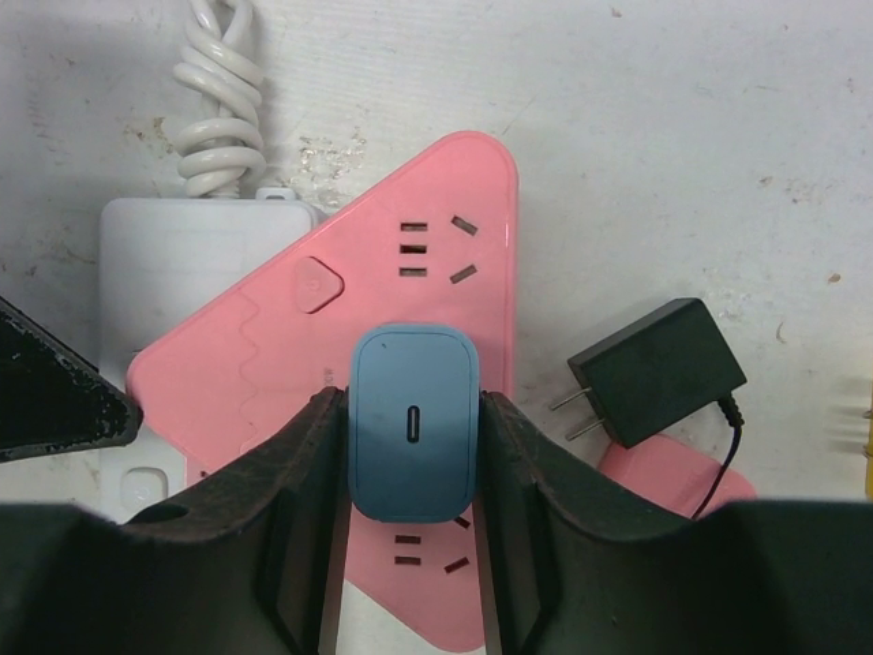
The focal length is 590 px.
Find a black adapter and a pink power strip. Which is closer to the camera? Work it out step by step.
Black adapter: at (662, 369), depth ≈ 20.4 cm
Pink power strip: at (408, 259), depth ≈ 16.6 cm
Compare the depths: 16.6 < 20.4
Closer to the camera: pink power strip
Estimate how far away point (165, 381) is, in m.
0.172
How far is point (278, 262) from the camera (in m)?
0.167
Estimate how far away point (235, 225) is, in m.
0.203
